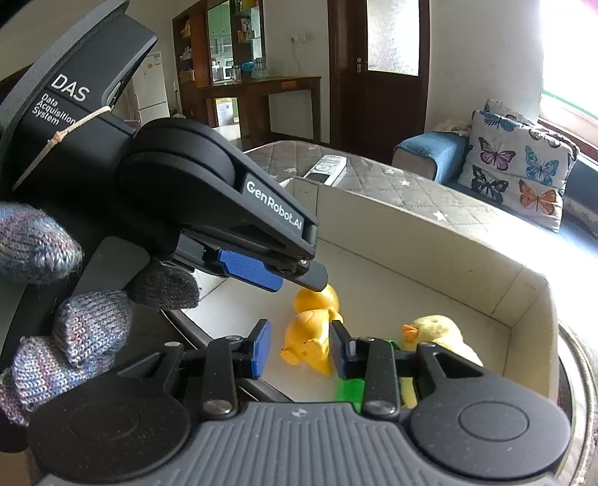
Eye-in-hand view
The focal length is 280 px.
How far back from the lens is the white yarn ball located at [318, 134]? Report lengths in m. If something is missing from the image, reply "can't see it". can't see it
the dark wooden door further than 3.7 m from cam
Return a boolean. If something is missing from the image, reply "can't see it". false
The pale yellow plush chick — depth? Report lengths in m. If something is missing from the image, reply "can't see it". 0.158 m or so.
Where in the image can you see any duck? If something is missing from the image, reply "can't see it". [312, 330]
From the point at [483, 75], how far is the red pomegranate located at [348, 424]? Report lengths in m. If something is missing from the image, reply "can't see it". can't see it
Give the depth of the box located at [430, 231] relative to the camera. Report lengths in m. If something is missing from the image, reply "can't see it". Maybe 0.225 m.
